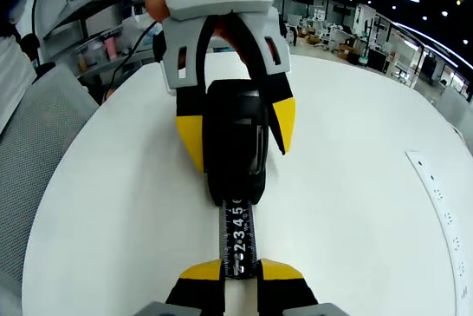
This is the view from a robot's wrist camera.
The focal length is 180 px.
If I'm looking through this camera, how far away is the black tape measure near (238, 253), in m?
About 0.117 meters.
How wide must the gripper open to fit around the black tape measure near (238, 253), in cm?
Roughly 2.3 centimeters.
